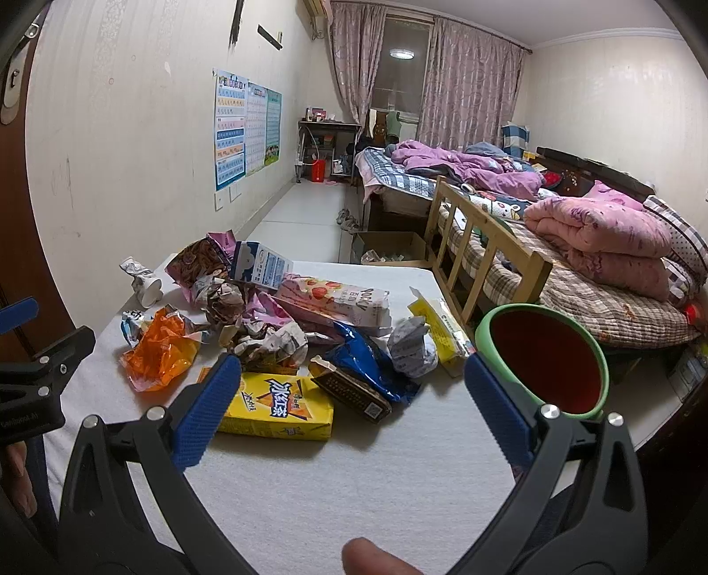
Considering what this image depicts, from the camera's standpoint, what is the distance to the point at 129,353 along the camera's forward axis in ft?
0.799

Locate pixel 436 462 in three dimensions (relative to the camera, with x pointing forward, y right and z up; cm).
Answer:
(21.1, 8.2, -17.9)

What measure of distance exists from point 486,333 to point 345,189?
2.715 metres

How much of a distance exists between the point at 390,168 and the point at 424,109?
2164mm

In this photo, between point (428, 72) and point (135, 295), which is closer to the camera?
point (135, 295)

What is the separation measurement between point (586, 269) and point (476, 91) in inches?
122.04

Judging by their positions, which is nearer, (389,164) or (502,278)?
(502,278)

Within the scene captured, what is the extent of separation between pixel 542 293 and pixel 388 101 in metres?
3.258

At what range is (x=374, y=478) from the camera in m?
0.196

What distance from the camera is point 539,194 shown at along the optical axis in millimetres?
1563

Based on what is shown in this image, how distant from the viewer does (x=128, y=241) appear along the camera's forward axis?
595mm

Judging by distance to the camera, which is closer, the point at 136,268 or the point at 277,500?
the point at 277,500

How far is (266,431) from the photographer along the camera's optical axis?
0.210 m

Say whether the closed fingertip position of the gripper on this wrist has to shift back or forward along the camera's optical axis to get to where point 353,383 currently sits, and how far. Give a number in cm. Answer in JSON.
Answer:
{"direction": "forward", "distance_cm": 10.1}

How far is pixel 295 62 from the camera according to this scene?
1.966 m

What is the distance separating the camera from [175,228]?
85.4cm

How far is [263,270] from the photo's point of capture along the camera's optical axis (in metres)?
0.344

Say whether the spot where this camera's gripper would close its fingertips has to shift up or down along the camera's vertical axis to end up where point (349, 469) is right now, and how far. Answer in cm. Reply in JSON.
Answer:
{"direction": "down", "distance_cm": 13.8}

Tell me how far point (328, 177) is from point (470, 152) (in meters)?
1.854

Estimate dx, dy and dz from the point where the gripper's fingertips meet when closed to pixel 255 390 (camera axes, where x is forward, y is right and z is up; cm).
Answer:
(10.1, -9.3, -7.0)

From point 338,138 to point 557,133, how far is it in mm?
2704

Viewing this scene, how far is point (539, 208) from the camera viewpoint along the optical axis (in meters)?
0.976

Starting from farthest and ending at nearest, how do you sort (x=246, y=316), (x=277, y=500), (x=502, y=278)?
(x=502, y=278) > (x=246, y=316) > (x=277, y=500)

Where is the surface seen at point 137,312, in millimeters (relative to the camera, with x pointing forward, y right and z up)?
(279, -288, -47)

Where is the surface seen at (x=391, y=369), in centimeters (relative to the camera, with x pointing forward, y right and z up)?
(29.3, 4.4, -10.4)

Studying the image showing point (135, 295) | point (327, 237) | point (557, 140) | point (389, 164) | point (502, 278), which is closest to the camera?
point (135, 295)

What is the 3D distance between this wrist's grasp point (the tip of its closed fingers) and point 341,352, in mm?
163
